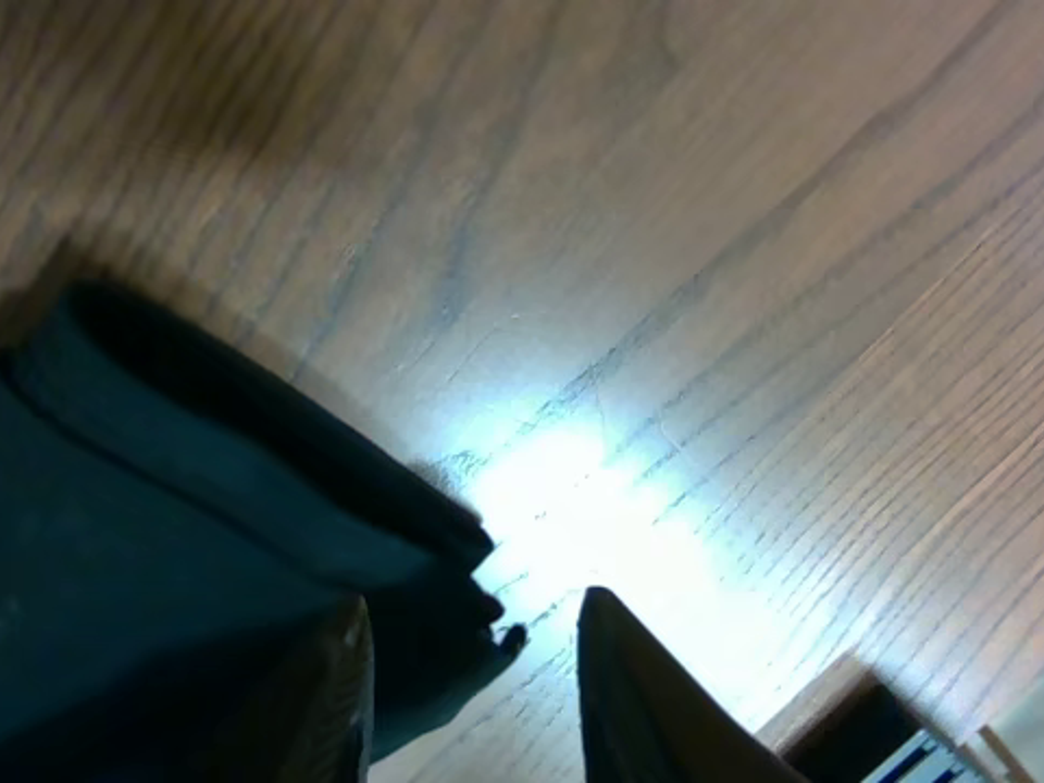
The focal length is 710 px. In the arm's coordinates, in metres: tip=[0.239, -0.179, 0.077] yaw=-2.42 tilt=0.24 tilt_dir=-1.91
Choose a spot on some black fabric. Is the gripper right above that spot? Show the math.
Black fabric: pixel (144, 512)
Where the gripper would land: (398, 419)
Error right in the image ≈ -0.061 m
Error up in the image ≈ -0.015 m
Image right, in the arm's axes = (cos(yaw), sin(yaw)) = (cos(-2.42), sin(-2.42)) = (-0.751, -0.661)
Image up, in the arm's axes = (-sin(yaw), cos(yaw)) = (0.661, -0.751)
Move = error right * image right + error up * image up = -0.061 * (-0.751, -0.661) + (-0.015) * (0.661, -0.751) = (0.036, 0.052) m
New position = tip + move = (0.239, -0.179) + (0.036, 0.052) = (0.275, -0.127) m
Length of the move = sqrt(0.036^2 + 0.052^2) = 0.063 m
Lined up (within 0.02 m)? 0.063 >= 0.02, so no
